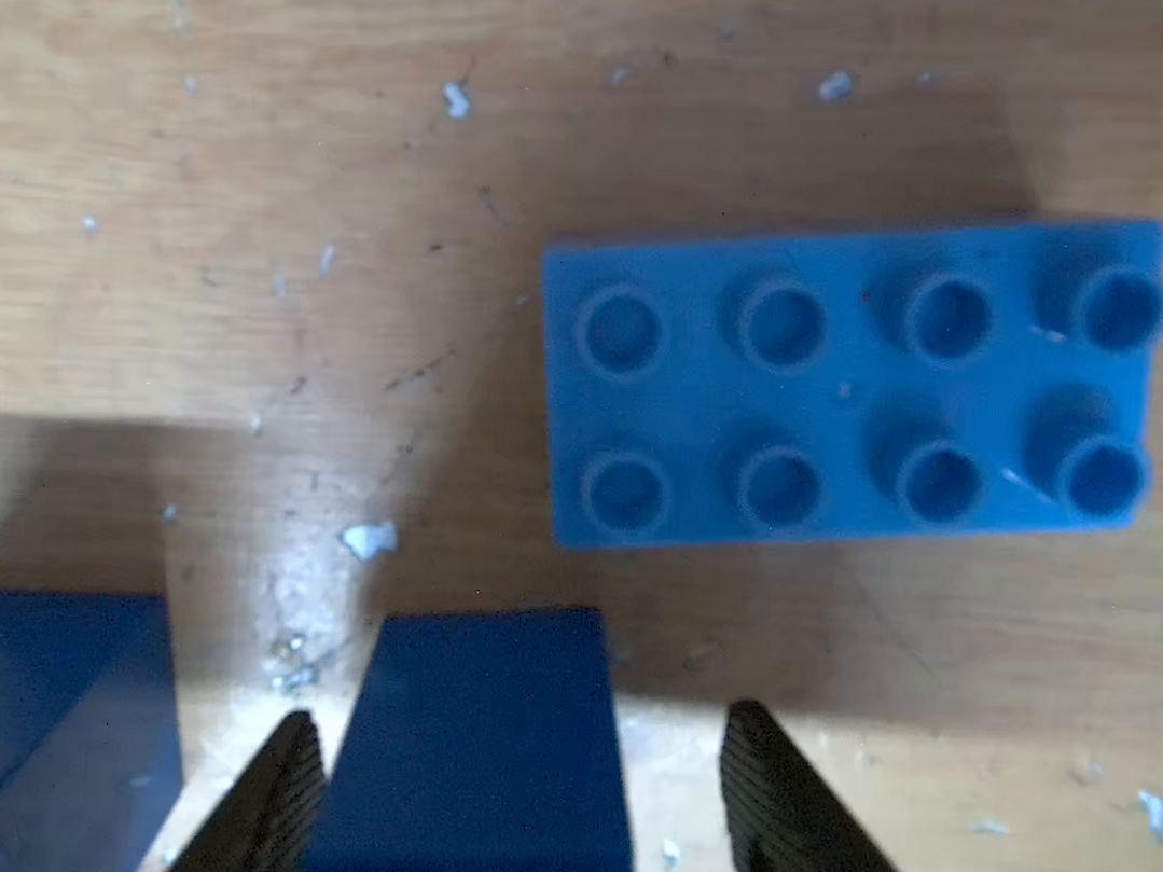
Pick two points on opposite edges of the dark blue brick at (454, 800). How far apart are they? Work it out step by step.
Real span ≈ 3.0 cm
Edge pixels: (322, 803), (626, 797)
Apparent span = √((626 - 322)² + (803 - 797)²) = 304 px
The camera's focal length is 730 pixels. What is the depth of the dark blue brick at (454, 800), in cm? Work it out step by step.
Distance from the camera = focal length · real span / apparent span = 730 · 3.0 / 304 = 7.2 cm
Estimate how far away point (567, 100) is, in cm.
9.0
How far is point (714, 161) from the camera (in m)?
0.090
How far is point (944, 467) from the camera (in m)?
0.077
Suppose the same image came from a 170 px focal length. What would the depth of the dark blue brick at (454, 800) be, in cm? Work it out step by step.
Distance from the camera = focal length · real span / apparent span = 170 · 3.0 / 304 = 1.7 cm
